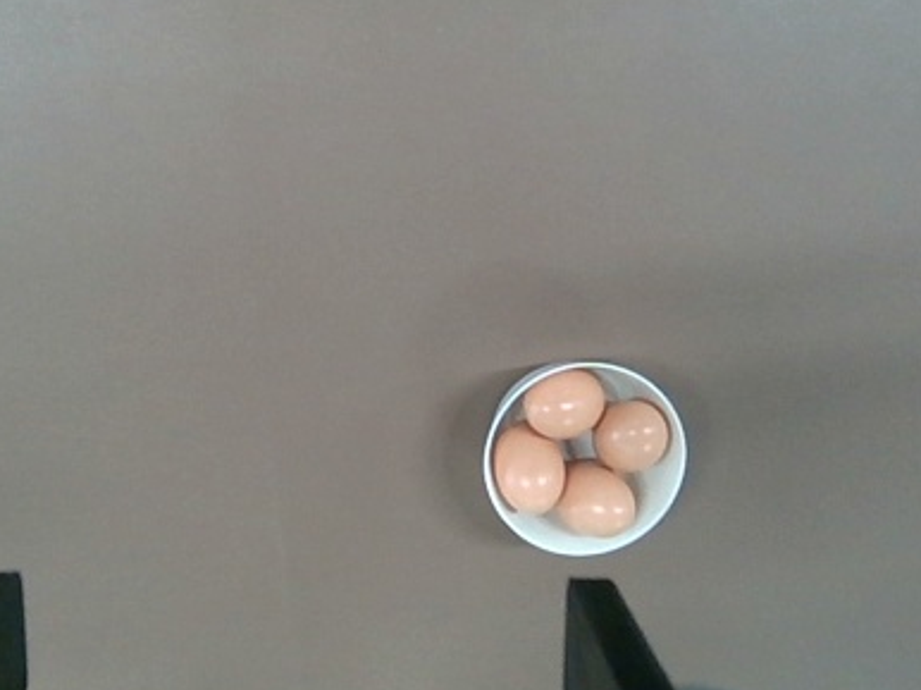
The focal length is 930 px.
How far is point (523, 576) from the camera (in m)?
0.59
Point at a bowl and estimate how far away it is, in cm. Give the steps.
Position in the image: (657, 485)
Opposite edges: (483, 458), (685, 458)
Size in pixels = 685 - 483 = 202 px
Actual size ~ 11.7 cm
Distance from the camera = focal length * actual size / size in pixels = 930 * 11.7 / 202 = 53.9 cm
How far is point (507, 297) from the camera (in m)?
0.57
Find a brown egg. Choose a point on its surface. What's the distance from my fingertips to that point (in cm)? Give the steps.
Where the fingertips would meet: pixel (302, 597), depth ~ 16.4 cm
Brown egg: pixel (526, 461), depth ~ 53.3 cm
Forward = object depth - fingertip depth = 53.3 - 16.4 = 36.9 cm
Right of the fingertips ~ 10.4 cm
Down from the fingertips ~ 5.6 cm
Distance = sqrt(forward**2 + right**2 + down**2) = sqrt(36.9**2 + 10.4**2 + 5.6**2) = 38.7 cm
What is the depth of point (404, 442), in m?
0.58
